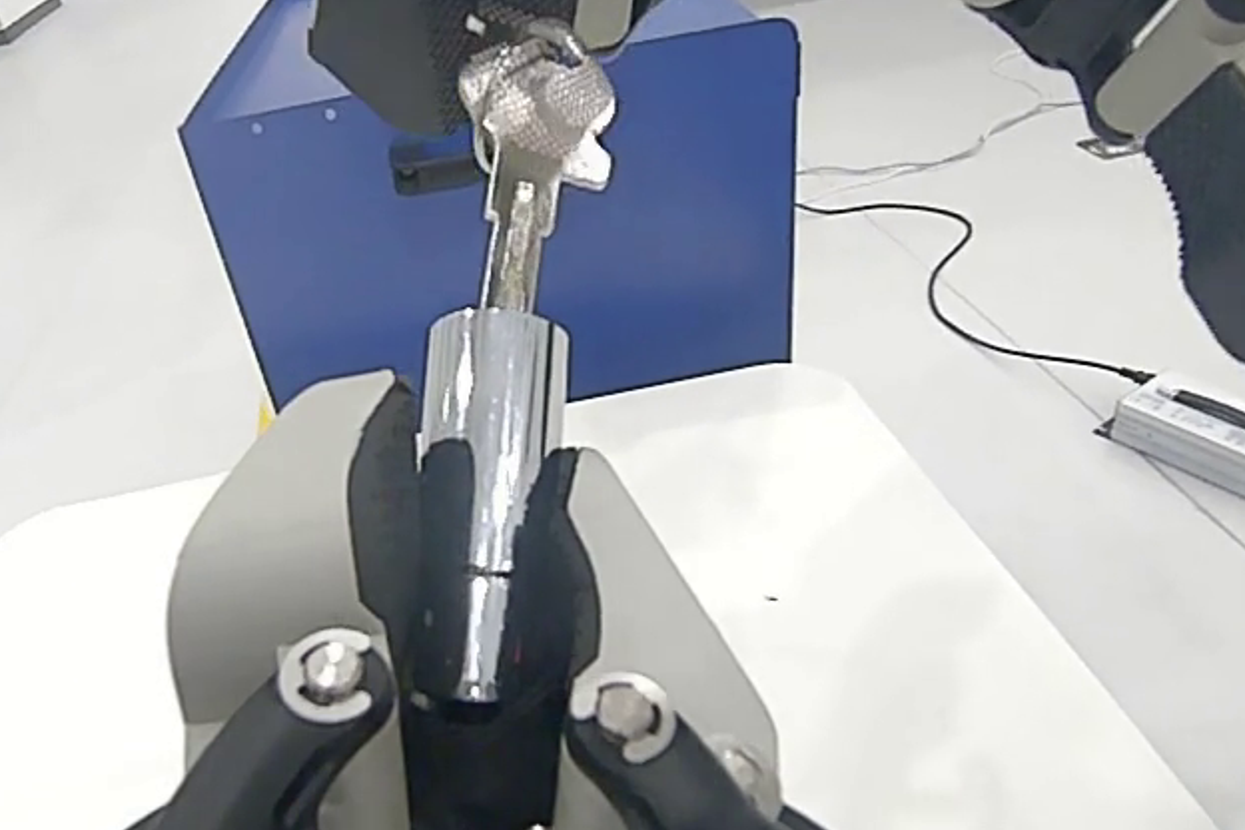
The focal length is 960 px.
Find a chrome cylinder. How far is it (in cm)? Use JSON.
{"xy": [489, 364], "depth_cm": 12.4}
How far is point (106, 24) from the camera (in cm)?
558.2
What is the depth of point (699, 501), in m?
0.57
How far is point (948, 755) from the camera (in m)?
0.41
